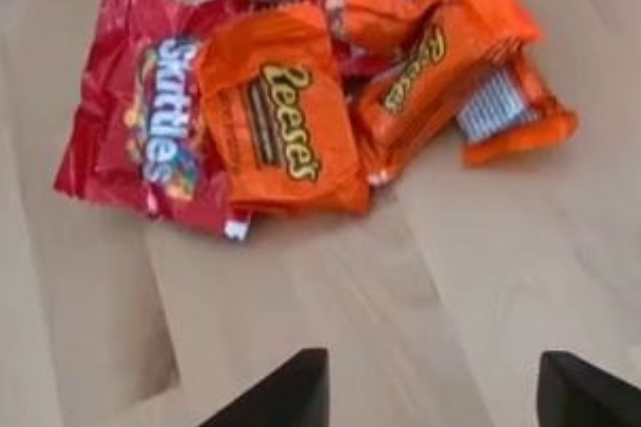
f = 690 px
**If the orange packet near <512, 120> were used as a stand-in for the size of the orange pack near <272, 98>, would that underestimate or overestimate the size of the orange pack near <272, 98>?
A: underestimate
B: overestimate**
A: underestimate

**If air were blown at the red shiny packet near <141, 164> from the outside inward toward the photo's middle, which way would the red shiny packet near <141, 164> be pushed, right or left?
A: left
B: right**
B: right

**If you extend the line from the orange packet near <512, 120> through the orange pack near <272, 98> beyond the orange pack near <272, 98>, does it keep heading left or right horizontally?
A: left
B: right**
A: left

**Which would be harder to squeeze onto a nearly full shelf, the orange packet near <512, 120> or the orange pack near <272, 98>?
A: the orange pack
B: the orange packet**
A: the orange pack

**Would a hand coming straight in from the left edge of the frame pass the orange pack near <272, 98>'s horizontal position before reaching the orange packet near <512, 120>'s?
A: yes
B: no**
A: yes

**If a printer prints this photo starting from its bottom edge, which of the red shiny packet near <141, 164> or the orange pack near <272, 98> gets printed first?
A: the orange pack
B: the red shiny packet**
B: the red shiny packet

